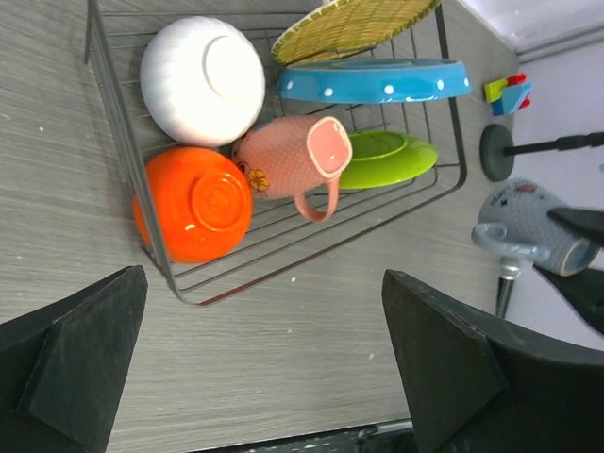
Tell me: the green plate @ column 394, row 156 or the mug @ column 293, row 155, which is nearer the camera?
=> The mug.
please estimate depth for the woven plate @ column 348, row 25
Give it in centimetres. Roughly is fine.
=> 41 cm.
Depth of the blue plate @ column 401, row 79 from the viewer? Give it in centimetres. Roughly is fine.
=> 34 cm.
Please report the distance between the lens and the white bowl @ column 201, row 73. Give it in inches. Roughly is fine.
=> 13 in.
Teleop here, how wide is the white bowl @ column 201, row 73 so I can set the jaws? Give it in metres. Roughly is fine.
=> 0.10 m.
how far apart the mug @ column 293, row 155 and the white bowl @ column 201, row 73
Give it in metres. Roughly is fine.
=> 0.10 m.
